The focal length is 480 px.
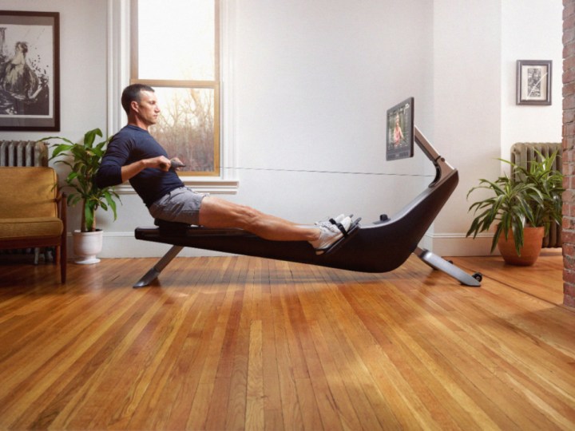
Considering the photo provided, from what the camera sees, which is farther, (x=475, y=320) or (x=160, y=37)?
(x=160, y=37)

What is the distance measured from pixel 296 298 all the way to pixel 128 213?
6.84ft

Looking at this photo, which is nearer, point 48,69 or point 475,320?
point 475,320

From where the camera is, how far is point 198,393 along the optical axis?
1.39m

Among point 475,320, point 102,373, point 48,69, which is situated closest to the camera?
point 102,373

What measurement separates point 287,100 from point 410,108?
1772mm

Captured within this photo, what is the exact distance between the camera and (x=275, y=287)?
2930 millimetres

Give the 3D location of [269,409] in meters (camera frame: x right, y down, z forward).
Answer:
(-0.05, 0.52, 1.29)

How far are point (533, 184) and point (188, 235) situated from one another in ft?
8.47

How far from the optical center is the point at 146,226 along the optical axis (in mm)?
4129

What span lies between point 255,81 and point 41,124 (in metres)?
1.82

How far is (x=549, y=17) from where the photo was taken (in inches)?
171

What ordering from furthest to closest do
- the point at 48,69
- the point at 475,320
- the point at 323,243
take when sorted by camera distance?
1. the point at 48,69
2. the point at 323,243
3. the point at 475,320

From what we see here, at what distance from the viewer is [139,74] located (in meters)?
4.10

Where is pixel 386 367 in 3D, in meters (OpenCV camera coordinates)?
(0.32, 0.50, 1.59)

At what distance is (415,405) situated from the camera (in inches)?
51.5

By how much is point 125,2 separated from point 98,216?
71.3 inches

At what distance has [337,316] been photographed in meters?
2.25

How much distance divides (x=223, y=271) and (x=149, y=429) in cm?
232

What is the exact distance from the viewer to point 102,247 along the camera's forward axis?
13.5ft

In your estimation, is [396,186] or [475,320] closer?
[475,320]

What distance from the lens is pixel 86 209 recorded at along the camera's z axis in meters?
3.73

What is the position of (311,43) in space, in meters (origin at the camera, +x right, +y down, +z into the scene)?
(0.21, -1.50, 4.20)
